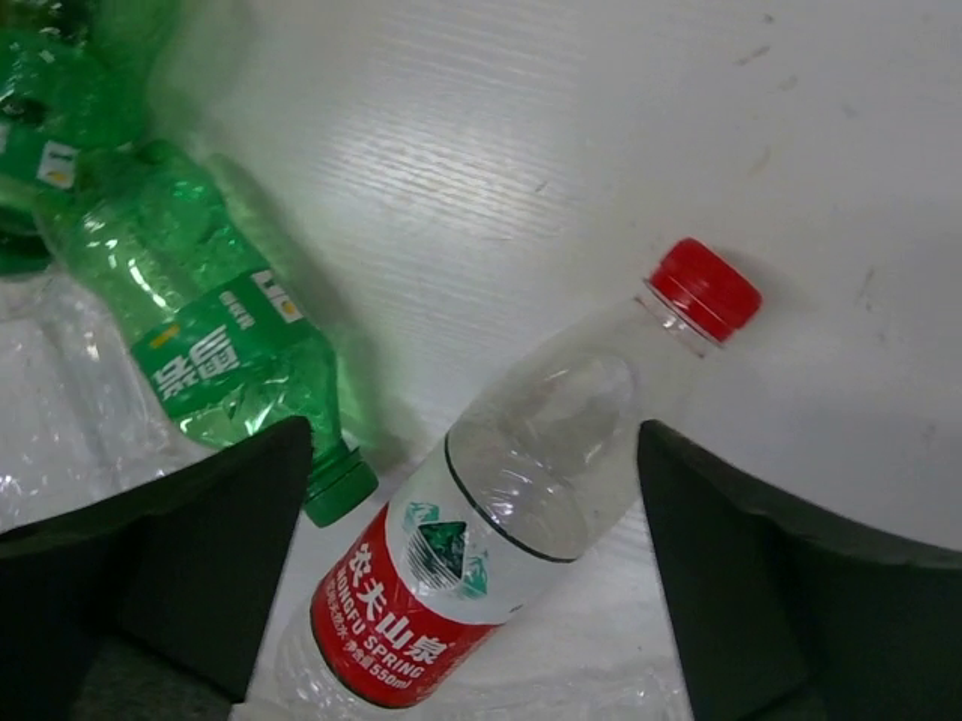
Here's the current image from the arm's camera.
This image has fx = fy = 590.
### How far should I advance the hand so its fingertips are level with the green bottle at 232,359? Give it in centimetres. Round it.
5 cm

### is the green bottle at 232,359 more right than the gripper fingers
No

